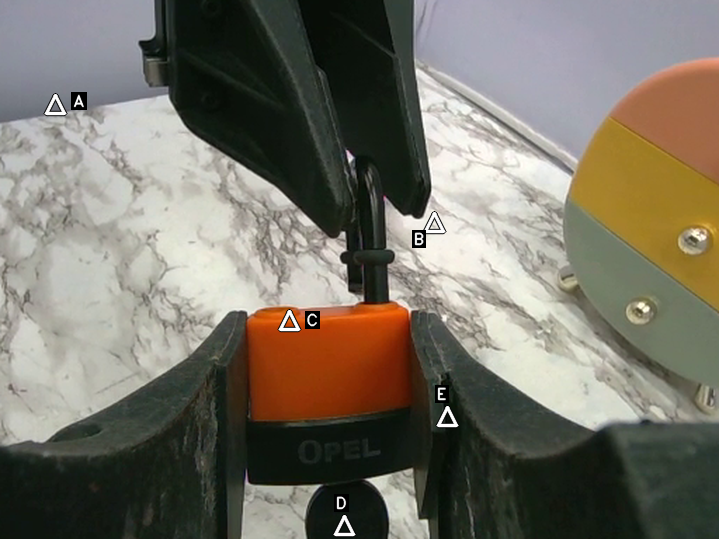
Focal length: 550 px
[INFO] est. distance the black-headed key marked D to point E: 0.060 m
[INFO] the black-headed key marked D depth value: 0.138 m
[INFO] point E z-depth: 0.096 m
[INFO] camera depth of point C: 0.135 m
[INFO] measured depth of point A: 0.662 m
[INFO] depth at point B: 0.585 m
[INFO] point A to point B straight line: 0.480 m
